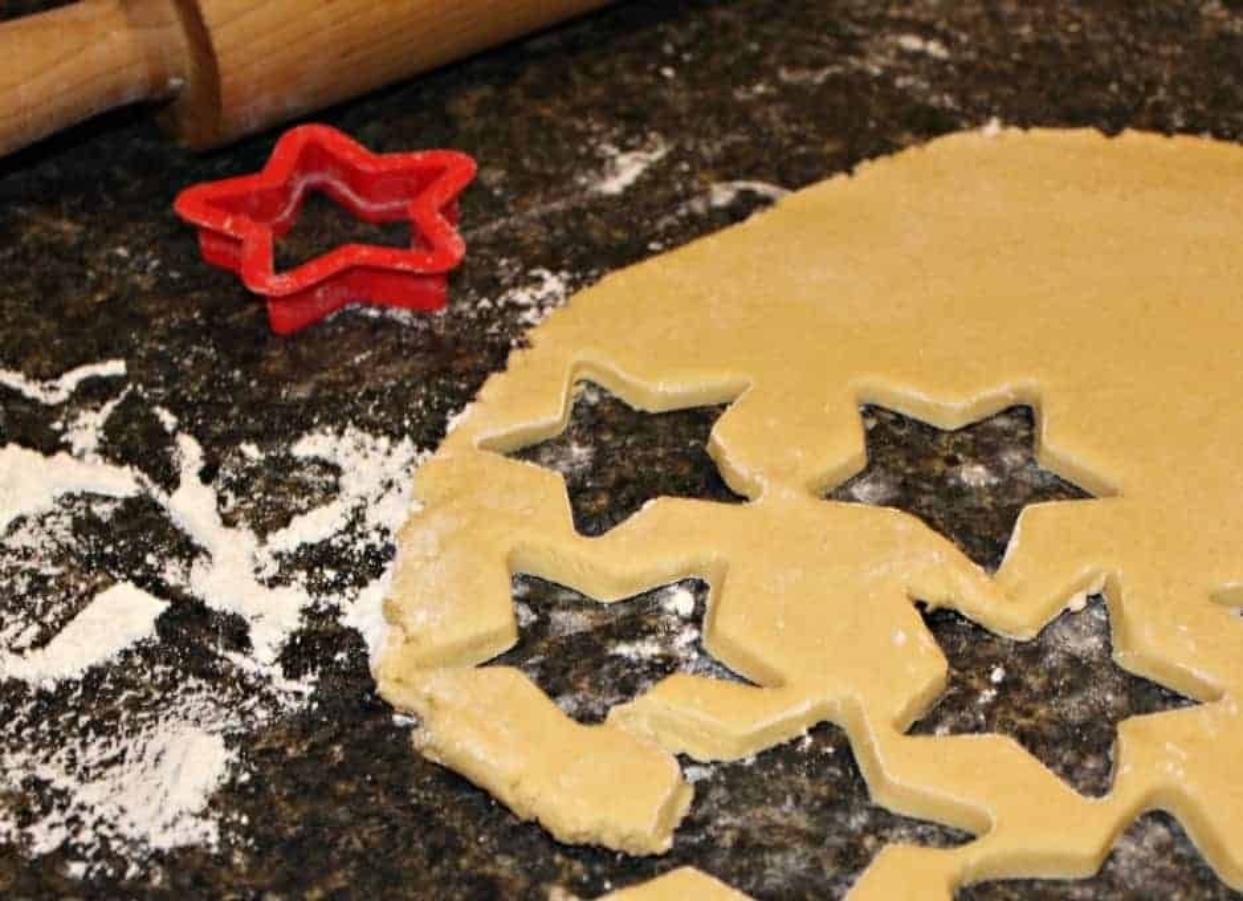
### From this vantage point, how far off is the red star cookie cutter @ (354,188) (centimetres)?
approx. 68.3 cm

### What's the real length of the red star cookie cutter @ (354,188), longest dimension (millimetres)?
approx. 68 mm

